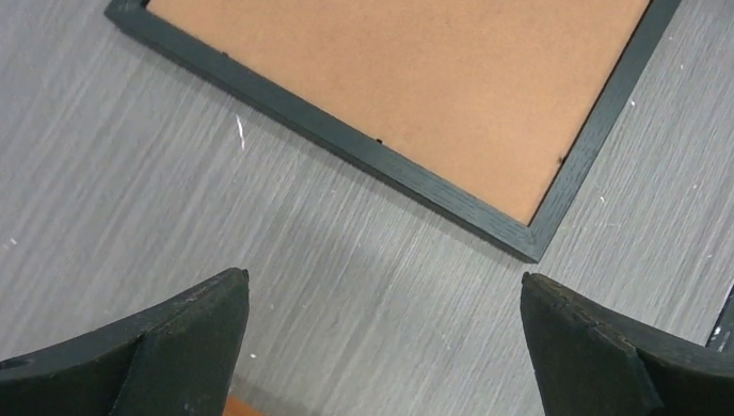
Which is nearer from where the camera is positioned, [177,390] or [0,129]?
[177,390]

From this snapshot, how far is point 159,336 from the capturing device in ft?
0.30

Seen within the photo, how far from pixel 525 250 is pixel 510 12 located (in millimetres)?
170

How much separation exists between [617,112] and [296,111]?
22.4 centimetres

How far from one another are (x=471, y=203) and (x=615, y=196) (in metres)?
0.12

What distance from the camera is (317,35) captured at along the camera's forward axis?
330 millimetres

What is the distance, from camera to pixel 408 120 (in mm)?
321

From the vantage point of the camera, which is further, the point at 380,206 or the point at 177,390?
the point at 380,206

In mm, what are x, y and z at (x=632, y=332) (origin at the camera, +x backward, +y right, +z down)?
(-89, 53, 25)

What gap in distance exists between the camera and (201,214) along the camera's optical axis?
335 millimetres

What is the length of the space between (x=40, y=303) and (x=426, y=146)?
292mm

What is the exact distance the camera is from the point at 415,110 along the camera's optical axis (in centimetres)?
32.1

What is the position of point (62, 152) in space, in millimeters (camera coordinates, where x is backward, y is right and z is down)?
(-342, -218, -40)

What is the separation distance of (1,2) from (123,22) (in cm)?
10.6

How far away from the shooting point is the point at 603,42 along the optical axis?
326mm

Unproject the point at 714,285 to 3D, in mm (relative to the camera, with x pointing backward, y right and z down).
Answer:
(-323, 257, 57)

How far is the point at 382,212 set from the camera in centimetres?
33.4

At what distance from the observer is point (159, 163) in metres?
0.34

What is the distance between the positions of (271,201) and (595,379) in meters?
0.27

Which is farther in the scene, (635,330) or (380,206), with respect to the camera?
(380,206)

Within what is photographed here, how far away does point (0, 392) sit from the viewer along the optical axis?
5.6 cm
